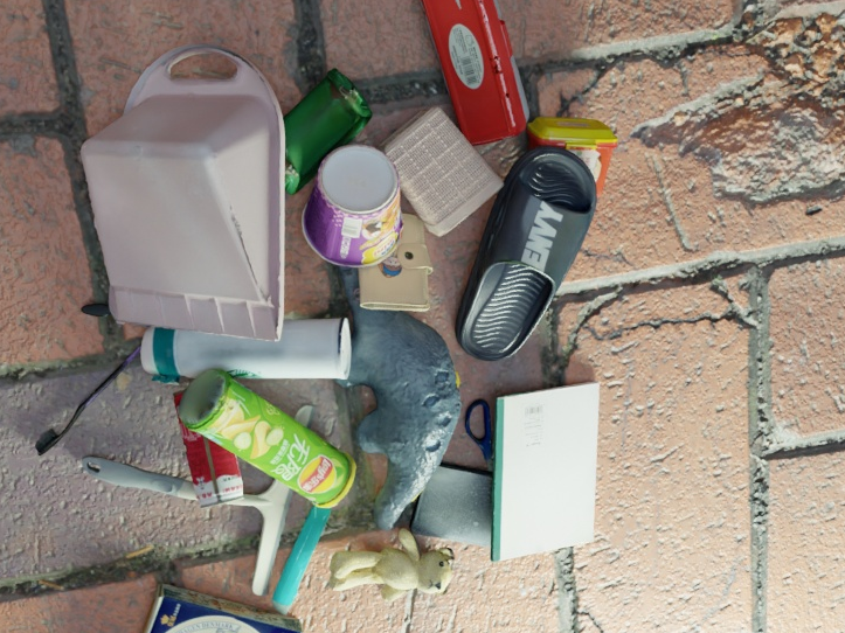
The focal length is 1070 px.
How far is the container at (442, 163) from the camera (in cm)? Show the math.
Edges: (399, 128), (471, 214)
Real size parallel to the image plane ≈ 12.2 cm
Apparent size = √((471 − 399)² + (214 − 128)²) = 112 px
Distance = focal length × real size ÷ apparent size = 1070 × 12.2 ÷ 112 = 116.6 cm
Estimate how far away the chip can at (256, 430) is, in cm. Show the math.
Edges: (186, 387), (349, 490)
Real size parallel to the image plane ≈ 21.2 cm
Apparent size = √((349 − 186)² + (490 − 387)²) = 193 px
Distance = focal length × real size ÷ apparent size = 1070 × 21.2 ÷ 193 = 117.5 cm
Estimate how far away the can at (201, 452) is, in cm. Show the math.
Edges: (183, 391), (209, 506)
Real size parallel to the image plane ≈ 13.1 cm
Apparent size = √((209 − 183)² + (506 − 391)²) = 118 px
Distance = focal length × real size ÷ apparent size = 1070 × 13.1 ÷ 118 = 118.8 cm
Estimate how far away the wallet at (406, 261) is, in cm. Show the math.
Edges: (405, 213), (404, 311)
Real size parallel to the image plane ≈ 10.8 cm
Apparent size = √((405 − 404)² + (311 − 213)²) = 98 px
Distance = focal length × real size ÷ apparent size = 1070 × 10.8 ÷ 98 = 117.9 cm
